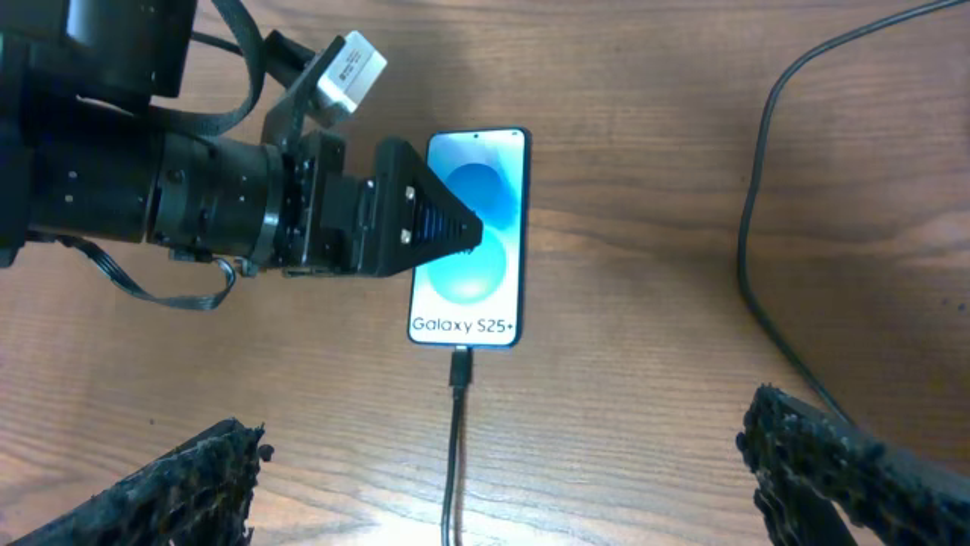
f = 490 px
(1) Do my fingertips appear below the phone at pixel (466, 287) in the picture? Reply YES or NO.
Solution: YES
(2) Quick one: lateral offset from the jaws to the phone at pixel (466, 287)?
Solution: 1.1 cm to the left
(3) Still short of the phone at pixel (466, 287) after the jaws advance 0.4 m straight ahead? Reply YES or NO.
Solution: NO
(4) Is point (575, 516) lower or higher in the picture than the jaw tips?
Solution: lower
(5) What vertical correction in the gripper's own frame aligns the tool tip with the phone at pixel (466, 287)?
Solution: 7.6 cm down
